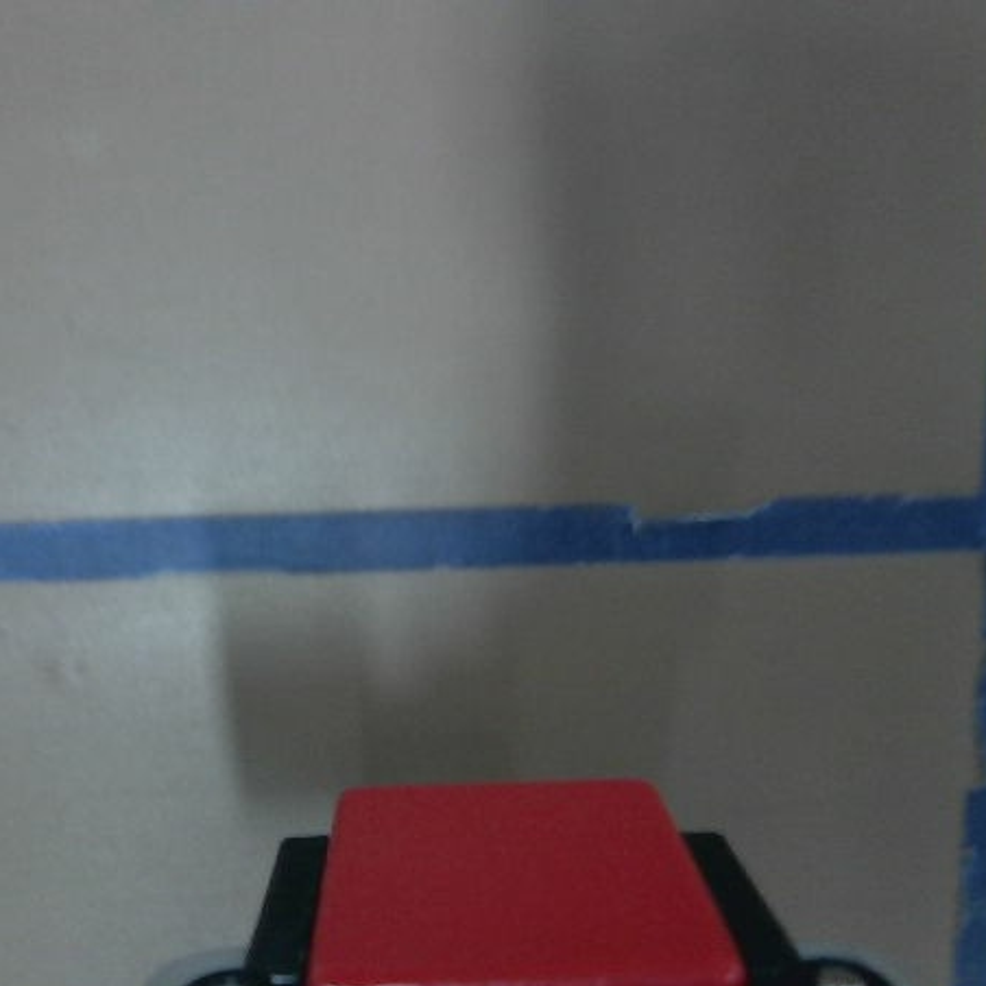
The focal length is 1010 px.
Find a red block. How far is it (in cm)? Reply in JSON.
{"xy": [494, 915], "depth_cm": 12.9}
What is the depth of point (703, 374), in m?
0.18
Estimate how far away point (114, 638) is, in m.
0.19
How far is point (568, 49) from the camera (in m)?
0.18
